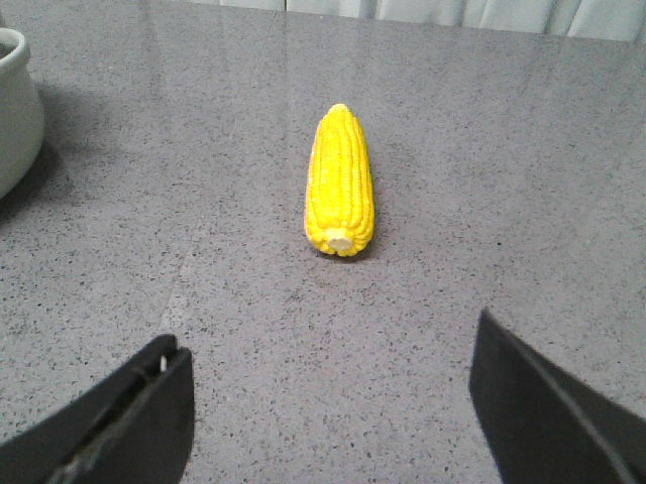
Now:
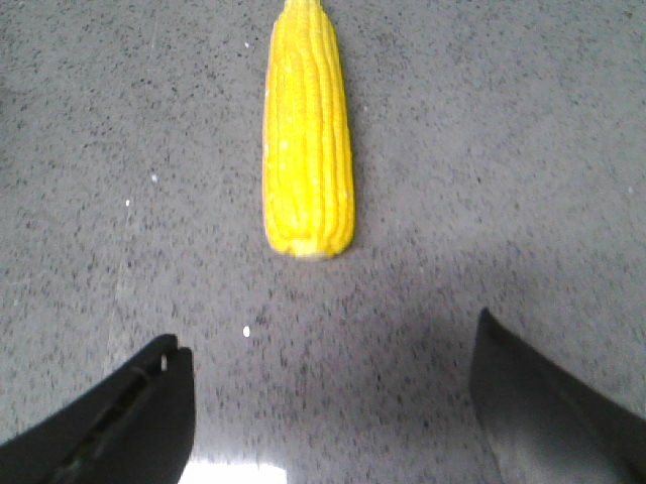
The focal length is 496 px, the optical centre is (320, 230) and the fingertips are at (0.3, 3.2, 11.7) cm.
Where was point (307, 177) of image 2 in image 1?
[341, 187]
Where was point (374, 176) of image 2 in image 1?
[388, 218]
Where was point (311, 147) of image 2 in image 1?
[344, 172]
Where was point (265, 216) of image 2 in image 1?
[306, 216]
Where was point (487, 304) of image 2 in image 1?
[480, 303]
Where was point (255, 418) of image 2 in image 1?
[285, 363]
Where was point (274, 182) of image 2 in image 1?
[315, 191]
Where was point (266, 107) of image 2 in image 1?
[312, 158]
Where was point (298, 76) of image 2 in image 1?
[336, 138]
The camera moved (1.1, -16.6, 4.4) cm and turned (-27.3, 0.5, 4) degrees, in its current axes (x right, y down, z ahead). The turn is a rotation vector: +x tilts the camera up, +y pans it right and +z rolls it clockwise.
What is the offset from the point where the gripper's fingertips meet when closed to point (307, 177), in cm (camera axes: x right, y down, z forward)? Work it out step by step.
In image 1: (341, 187)
Lens distortion: small
Without the rotation = (341, 187) rotated by (27.3, -0.5, -4) degrees = (327, -84)
Disparity in y = -84 - 177 = -261 px
Pixels from centre = -84 - 230 = -314 px
Depth = (focal length × move down - pixels from centre × move ahead) / disparity = (496 × (-16.6) - (-314) × 4.4) / (-261) = (-8233.6 - (-1381.6)) / (-261) = -6852 / (-261) = 26.3 cm
Right of the camera = (x - centre x) × depth / focal length = (307 - 320) × 26.3 / 496 = -0.7 cm
Down from the camera = (y - centre y) × depth / focal length = (177 - 230) × 26.3 / 496 = -2.8 cm
Offset = (right, down, depth) - fingertips = (-0.7, -2.8, 26.3) - (0.3, 3.2, 11.7) = (-1.0, -6.0, 14.6) cm
Between the fingers? no
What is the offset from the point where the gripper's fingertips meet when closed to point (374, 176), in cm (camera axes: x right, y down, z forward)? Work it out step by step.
In image 1: (388, 218)
Lens distortion: small
Without the rotation = (388, 218) rotated by (27.3, -0.5, -4) degrees = (383, -47)
Disparity in y = -47 - 176 = -223 px
Pixels from centre = -47 - 230 = -277 px
Depth = (focal length × move down - pixels from centre × move ahead) / disparity = (496 × (-16.6) - (-277) × 4.4) / (-223) = (-8233.6 - (-1218.8)) / (-223) = -7014.8 / (-223) = 31.5 cm
Right of the camera = (x - centre x) × depth / focal length = (374 - 320) × 31.5 / 496 = 3.4 cm
Down from the camera = (y - centre y) × depth / focal length = (176 - 230) × 31.5 / 496 = -3.4 cm
Offset = (right, down, depth) - fingertips = (3.4, -3.4, 31.5) - (0.3, 3.2, 11.7) = (3.1, -6.6, 19.8) cm
Between the fingers? no
